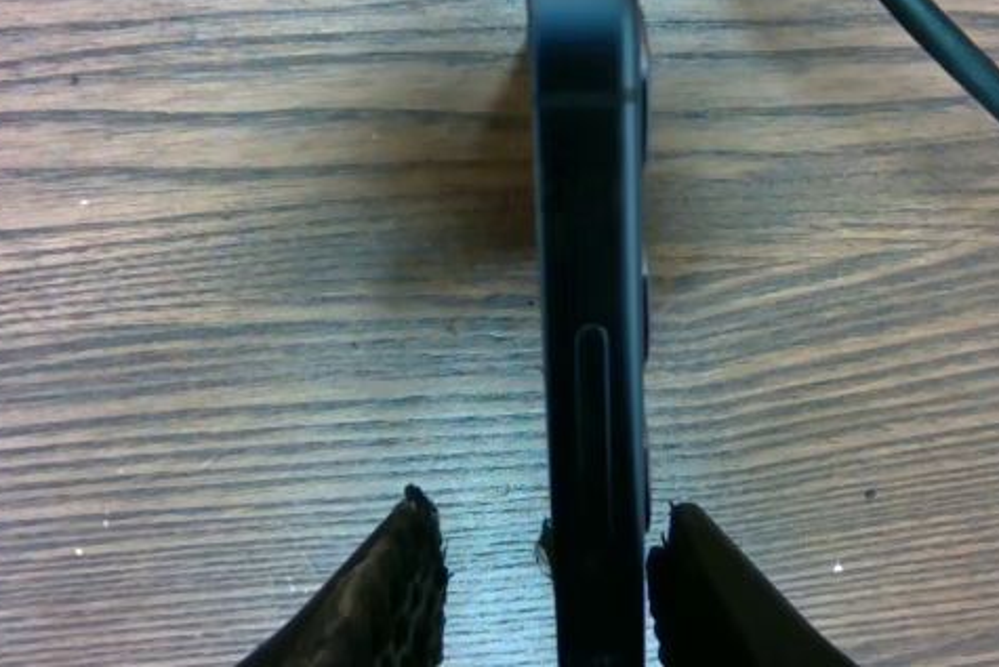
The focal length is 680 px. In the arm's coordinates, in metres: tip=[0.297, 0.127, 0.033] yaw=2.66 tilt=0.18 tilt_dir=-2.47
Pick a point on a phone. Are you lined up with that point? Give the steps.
Phone: at (585, 22)
Where the gripper would land: (566, 535)
Gap right in the picture ≈ 0.001 m
Gap up in the picture ≈ 0.066 m
Picture right, in the arm's axes = (cos(yaw), sin(yaw)) = (cos(2.66), sin(2.66)) = (-0.886, 0.463)
Picture up, in the arm's axes = (-sin(yaw), cos(yaw)) = (-0.463, -0.886)
Move = gap right × picture right + gap up × picture up = 0.001 × (-0.886, 0.463) + 0.066 × (-0.463, -0.886) = (-0.031, -0.058) m
Target = tip + move = (0.297, 0.127) + (-0.031, -0.058) = (0.266, 0.069) m
Length of the move = √((-0.031)² + (-0.058)²) = 0.066 m
Lined up (within 0.02 m)? 0.066 ≥ 0.02, so no
